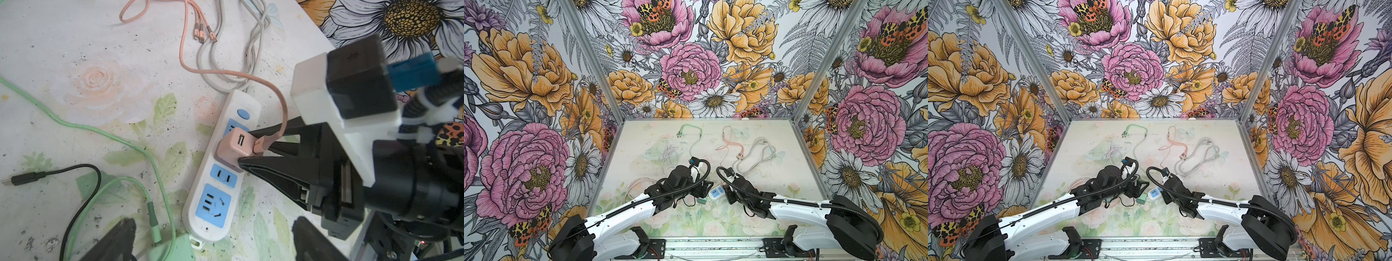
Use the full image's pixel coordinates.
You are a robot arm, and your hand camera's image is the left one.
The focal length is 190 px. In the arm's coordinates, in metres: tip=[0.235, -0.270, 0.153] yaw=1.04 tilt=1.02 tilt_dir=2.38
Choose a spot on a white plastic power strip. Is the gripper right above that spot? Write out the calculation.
White plastic power strip: at (211, 210)
Spot straight below the gripper: (167, 234)
Gap right in the image: about 0.041 m
Gap up in the image: about 0.021 m
Image right, in the arm's axes = (cos(yaw), sin(yaw)) = (cos(1.04), sin(1.04)) = (0.506, 0.862)
Image up, in the arm's axes = (-sin(yaw), cos(yaw)) = (-0.862, 0.506)
Move = gap right * image right + gap up * image up = 0.041 * (0.506, 0.862) + 0.021 * (-0.862, 0.506) = (0.003, 0.046) m
Goal = tip + move = (0.235, -0.270) + (0.003, 0.046) = (0.238, -0.224) m
Length of the move = sqrt(0.003^2 + 0.046^2) = 0.046 m
Lined up (within 0.02 m)? 0.046 >= 0.02, so no
